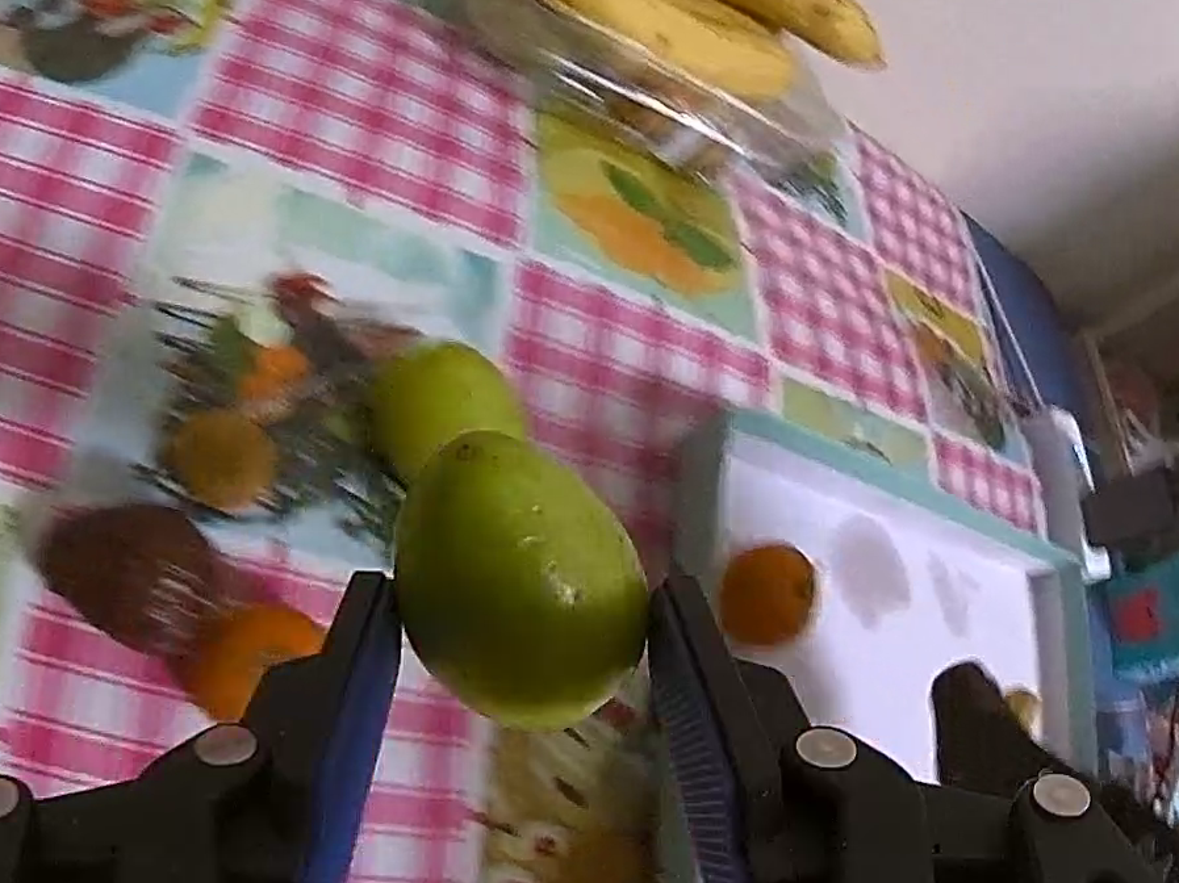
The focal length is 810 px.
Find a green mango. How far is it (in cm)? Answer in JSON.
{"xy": [518, 577], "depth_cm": 10.4}
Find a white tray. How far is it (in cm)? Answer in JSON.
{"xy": [883, 548], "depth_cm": 32.7}
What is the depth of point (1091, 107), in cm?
47.0
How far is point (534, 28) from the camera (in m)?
0.301
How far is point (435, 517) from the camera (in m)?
0.110
